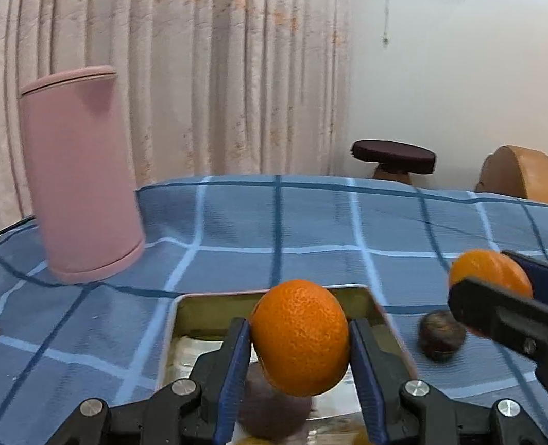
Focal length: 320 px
> Point column 125, row 317 and point column 374, row 144: which is further from the camera?
point column 374, row 144
> How far do you reckon point column 125, row 317 is from point column 374, row 144? No need to be exact.
2232 mm
> Who's farther from the camera here, point column 276, row 62 or point column 160, row 102?
point column 276, row 62
> nearer the camera? point column 482, row 39 or point column 109, row 280
point column 109, row 280
> I want to know how far point column 76, row 195 is from point column 482, row 39. No need to be exact.
2712 mm
> If I'm looking through this camera, how far away is point column 76, row 195? No need to be exact.
283 mm
